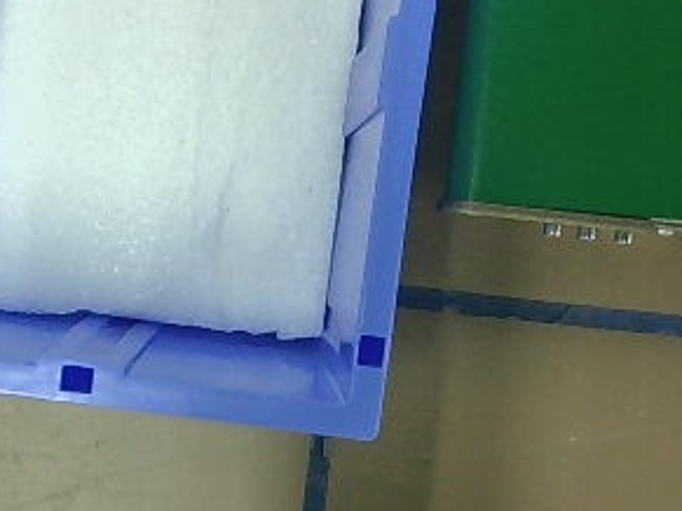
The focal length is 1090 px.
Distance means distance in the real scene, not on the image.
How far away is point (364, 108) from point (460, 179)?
48 millimetres

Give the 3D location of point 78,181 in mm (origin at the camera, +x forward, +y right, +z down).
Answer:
(451, -110, -31)

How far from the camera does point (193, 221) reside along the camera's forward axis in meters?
0.456

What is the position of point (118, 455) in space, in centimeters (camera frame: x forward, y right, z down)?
(48.9, -10.2, 9.2)

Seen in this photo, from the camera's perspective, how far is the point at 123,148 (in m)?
0.452

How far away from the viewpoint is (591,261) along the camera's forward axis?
506mm

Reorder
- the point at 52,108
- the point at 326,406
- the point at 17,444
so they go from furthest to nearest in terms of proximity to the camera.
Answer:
the point at 17,444 → the point at 52,108 → the point at 326,406

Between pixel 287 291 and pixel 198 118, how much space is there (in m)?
0.082

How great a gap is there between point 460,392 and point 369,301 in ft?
0.519

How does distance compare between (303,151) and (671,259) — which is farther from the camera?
(671,259)

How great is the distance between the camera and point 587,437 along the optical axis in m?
0.509

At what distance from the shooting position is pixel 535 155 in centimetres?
42.7

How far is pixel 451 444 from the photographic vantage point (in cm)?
50.3

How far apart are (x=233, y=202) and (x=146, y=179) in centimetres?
3.8

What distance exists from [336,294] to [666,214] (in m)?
0.131

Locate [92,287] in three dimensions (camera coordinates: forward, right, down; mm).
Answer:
(453, -105, 13)

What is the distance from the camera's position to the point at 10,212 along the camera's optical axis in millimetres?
448

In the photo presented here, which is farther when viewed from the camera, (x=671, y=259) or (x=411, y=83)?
(x=671, y=259)

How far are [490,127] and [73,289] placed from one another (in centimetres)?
18.4

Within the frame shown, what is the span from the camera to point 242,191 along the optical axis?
45.8cm

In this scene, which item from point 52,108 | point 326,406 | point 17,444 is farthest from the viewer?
point 17,444

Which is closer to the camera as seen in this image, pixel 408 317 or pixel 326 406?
pixel 326 406

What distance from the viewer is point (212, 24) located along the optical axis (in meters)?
0.454
